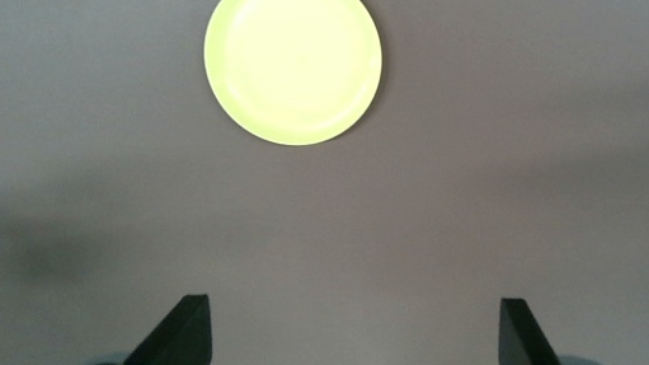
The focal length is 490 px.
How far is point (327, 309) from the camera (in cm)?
59.4
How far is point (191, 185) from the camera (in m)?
0.559
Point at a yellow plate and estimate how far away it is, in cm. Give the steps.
Position in the image: (292, 47)
Edge pixels: (205, 55), (381, 55)
Size in pixels = 381 - 205 = 176 px
True size ~ 18.4 cm
Distance from the camera = focal length * true size / size in pixels = 490 * 18.4 / 176 = 51.2 cm
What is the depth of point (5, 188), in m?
0.563
